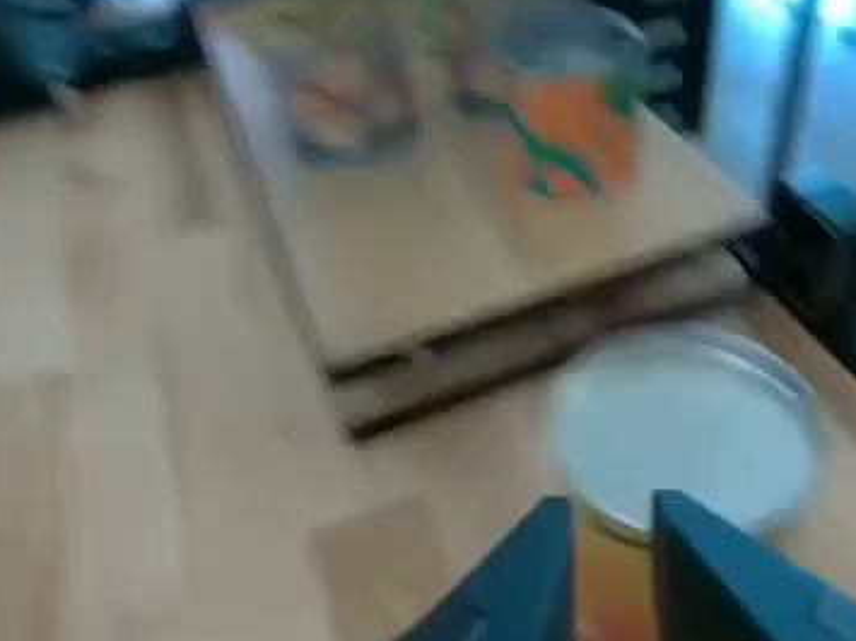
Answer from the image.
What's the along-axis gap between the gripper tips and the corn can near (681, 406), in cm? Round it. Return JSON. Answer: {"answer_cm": 10}
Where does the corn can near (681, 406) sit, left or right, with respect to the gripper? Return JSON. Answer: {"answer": "right"}
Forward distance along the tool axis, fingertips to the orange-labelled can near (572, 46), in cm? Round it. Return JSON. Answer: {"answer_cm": 27}
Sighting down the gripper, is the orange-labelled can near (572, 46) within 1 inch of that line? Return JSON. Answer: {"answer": false}
